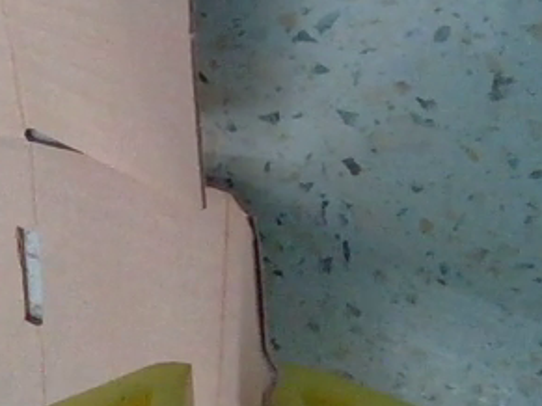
Q: Please tell me the depth of the surface at <395, 323> as seen from the camera. In mm, please. A rough figure will do. Don't use digits.
A: one hundred fourteen millimetres
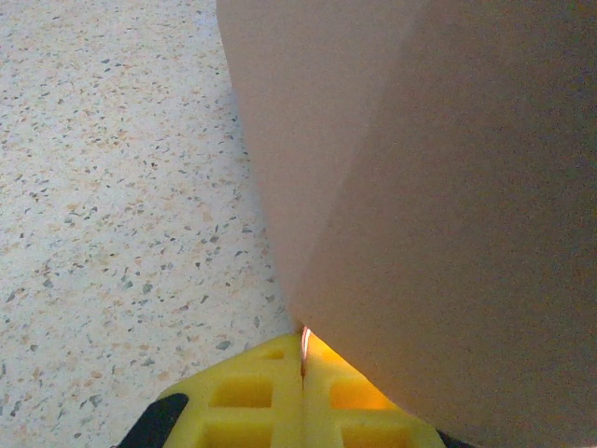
Q: Please tell me the depth of the surface at <346, 362> as seen from the camera. In mm, please. A rough figure will do. Don't use digits.
A: seventy-five millimetres
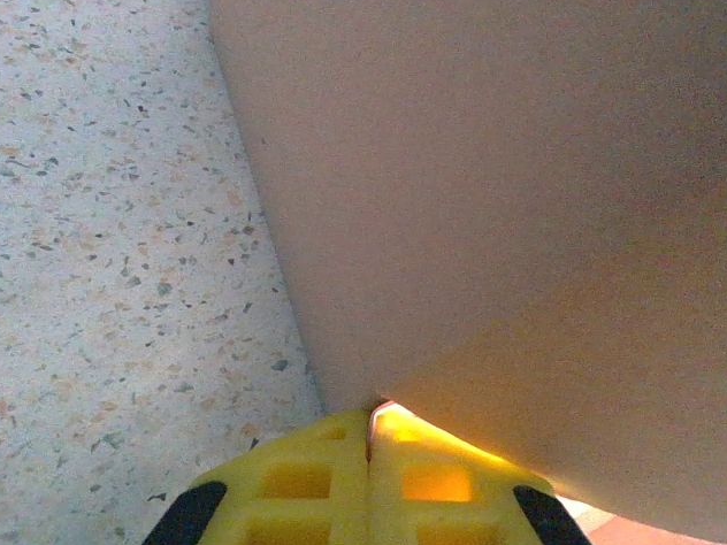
Q: Please tell me the depth of the surface at <315, 368> as seen from the camera. In mm, please. A rough figure will do. Don't use digits.
A: one hundred thirteen millimetres
